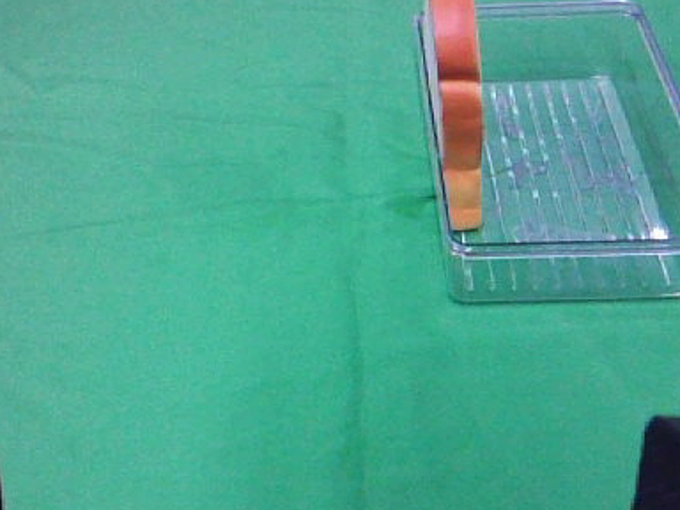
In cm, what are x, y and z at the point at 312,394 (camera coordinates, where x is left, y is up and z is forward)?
(1.3, -6.6, 41.3)

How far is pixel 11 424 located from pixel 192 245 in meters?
0.131

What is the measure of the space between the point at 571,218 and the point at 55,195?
0.290m

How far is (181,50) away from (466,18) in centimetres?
25.2

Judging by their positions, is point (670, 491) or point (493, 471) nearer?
point (670, 491)

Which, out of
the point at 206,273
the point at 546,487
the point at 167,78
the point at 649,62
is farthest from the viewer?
the point at 167,78

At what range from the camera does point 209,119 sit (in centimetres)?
54.0

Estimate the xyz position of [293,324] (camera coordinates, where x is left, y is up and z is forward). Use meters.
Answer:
(0.024, -0.035, 0.440)

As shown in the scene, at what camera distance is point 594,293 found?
441 millimetres

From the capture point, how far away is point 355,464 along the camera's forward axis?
390 mm

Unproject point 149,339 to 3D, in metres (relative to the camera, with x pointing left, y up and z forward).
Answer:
(0.095, -0.042, 0.435)

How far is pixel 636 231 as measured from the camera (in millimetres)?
476

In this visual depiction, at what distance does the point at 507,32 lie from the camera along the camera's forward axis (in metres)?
0.540

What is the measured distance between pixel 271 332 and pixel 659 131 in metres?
0.242

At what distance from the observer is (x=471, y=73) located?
0.400m

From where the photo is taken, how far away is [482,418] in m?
0.404

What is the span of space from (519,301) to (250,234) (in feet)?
0.486

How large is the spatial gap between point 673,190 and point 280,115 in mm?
231

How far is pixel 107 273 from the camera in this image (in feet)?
1.515

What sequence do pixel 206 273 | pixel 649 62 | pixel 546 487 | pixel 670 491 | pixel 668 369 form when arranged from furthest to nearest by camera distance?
pixel 649 62
pixel 206 273
pixel 668 369
pixel 546 487
pixel 670 491

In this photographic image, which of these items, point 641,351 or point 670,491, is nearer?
point 670,491

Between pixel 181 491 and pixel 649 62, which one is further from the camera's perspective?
pixel 649 62

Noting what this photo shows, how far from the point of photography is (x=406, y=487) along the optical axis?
0.383m
